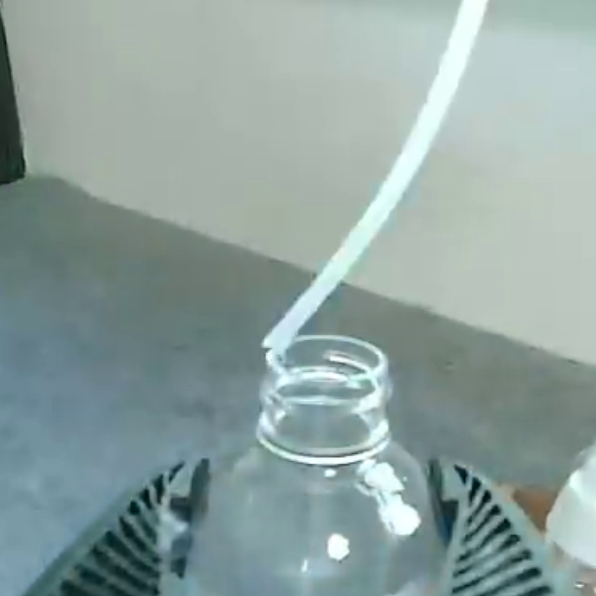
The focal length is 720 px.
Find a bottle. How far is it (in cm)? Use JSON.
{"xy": [314, 559], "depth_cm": 10.5}
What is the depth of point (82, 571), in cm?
9.0
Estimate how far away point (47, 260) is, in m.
0.580
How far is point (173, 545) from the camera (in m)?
0.102
